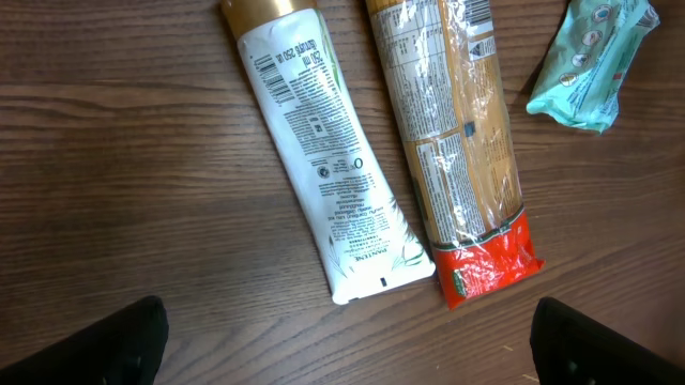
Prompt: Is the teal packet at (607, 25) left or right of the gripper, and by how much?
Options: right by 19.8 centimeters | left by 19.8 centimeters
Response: right by 19.8 centimeters

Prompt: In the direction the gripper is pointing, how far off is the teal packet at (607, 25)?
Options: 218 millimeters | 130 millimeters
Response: 218 millimeters

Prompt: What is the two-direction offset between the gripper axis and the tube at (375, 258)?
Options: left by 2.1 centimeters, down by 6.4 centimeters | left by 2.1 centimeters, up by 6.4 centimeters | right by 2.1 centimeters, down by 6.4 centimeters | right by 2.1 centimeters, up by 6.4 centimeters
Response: right by 2.1 centimeters, down by 6.4 centimeters

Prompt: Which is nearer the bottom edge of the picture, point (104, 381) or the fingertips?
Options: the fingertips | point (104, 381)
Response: point (104, 381)

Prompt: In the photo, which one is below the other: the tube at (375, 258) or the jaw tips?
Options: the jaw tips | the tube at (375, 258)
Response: the jaw tips

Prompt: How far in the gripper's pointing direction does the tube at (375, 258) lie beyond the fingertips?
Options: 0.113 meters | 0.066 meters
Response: 0.113 meters

